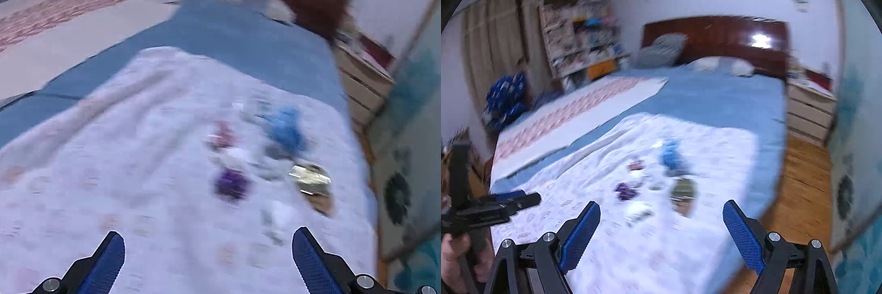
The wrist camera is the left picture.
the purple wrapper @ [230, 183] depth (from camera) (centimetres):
32.0
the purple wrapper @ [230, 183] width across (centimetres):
4.3
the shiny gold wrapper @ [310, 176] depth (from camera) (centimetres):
35.1
